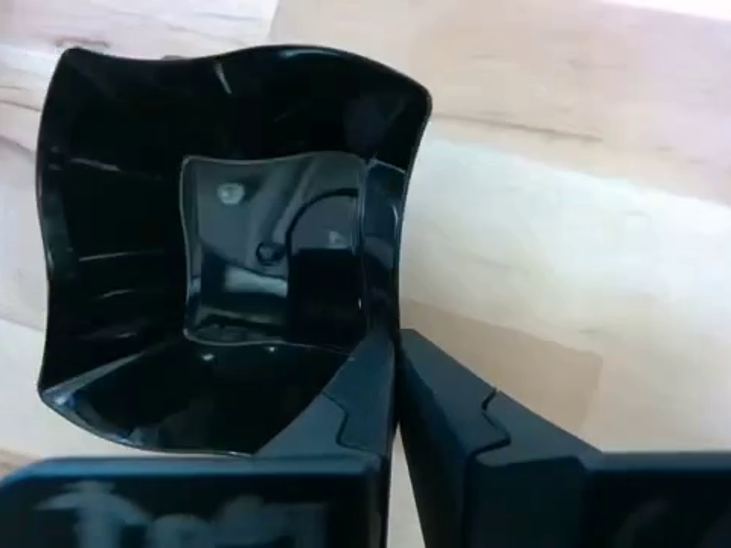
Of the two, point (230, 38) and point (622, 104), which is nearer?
point (622, 104)

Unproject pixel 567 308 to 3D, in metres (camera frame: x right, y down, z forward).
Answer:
(0.051, 0.009, 0.126)

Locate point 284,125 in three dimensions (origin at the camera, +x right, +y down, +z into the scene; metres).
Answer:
(-0.020, -0.036, 0.121)

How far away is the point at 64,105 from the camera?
11.2 centimetres

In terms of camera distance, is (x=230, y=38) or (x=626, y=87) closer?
(x=626, y=87)

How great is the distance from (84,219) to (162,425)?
2.11 inches

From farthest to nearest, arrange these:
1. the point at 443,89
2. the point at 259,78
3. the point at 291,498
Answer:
the point at 443,89 > the point at 259,78 > the point at 291,498

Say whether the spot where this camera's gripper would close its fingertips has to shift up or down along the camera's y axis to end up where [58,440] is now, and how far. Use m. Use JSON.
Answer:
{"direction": "down", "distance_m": 0.035}

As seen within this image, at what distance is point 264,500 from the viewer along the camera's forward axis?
3.4cm

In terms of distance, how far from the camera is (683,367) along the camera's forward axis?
120 millimetres

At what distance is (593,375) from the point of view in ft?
0.408

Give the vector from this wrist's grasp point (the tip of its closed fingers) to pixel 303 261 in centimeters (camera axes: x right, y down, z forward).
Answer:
(-2.5, -2.1, 2.2)

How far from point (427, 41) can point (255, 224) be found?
0.068 m

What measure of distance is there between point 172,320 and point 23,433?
0.072 m

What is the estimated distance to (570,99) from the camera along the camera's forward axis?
12.7 cm

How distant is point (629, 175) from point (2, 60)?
0.197 m

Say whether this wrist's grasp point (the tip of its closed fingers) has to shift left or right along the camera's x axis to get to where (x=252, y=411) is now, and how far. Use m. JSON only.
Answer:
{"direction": "left", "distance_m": 0.037}

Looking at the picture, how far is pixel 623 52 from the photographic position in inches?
4.89

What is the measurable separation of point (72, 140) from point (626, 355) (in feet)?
0.471

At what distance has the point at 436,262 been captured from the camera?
0.435 feet

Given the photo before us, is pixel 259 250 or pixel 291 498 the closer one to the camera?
pixel 291 498

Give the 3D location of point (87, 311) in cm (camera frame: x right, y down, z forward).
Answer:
(-6.9, 0.9, 12.1)

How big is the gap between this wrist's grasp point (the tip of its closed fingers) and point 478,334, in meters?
0.029

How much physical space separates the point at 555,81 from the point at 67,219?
126 mm

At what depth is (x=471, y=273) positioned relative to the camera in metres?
0.131

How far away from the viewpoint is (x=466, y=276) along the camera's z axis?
13.1cm

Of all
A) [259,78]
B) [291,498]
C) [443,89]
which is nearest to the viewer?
[291,498]
